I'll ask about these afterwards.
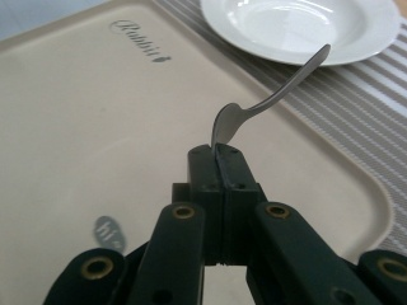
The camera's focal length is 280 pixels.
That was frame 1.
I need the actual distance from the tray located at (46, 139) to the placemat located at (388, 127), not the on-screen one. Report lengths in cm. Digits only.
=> 30.8
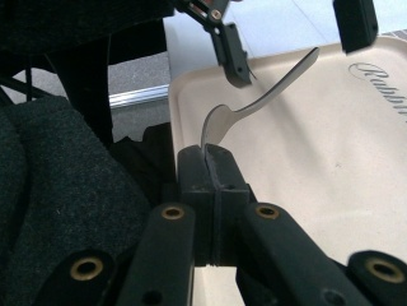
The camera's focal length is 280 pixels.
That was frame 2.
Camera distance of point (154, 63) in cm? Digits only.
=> 152.6
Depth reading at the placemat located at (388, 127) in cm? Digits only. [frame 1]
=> 25.8
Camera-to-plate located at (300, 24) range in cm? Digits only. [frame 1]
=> 33.0
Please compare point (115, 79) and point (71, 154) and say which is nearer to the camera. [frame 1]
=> point (71, 154)
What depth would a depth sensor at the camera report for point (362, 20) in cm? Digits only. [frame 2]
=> 18.7
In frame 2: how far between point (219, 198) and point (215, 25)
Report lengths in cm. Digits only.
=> 13.7
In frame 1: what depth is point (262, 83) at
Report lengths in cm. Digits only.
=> 28.6
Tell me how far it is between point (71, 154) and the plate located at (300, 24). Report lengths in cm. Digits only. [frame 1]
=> 29.1
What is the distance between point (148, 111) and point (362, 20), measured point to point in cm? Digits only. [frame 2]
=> 130.8
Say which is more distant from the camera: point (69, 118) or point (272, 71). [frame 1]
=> point (272, 71)
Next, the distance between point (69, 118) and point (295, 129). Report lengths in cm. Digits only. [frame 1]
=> 20.6
